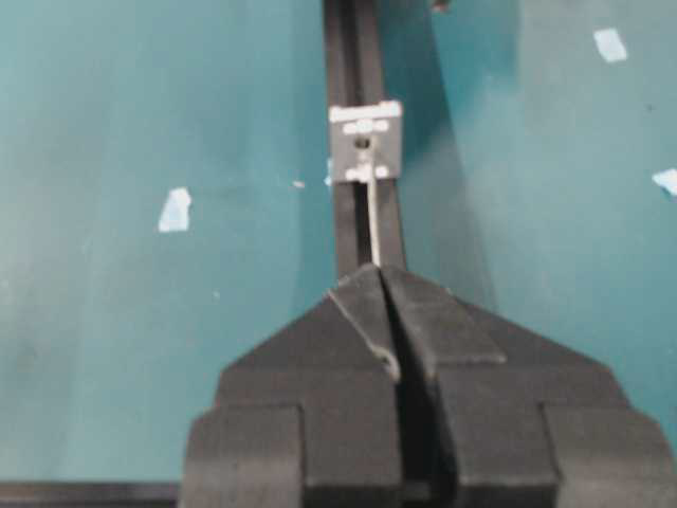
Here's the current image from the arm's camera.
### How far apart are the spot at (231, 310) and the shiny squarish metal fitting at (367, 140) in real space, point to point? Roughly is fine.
About 7 cm

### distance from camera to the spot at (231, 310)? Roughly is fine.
About 22 cm

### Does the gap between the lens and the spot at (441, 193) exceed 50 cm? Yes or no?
No

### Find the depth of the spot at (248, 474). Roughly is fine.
About 7 cm

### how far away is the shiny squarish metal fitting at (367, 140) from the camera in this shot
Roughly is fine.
About 19 cm

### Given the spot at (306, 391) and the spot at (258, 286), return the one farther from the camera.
The spot at (258, 286)

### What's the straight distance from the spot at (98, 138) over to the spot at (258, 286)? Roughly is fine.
About 10 cm

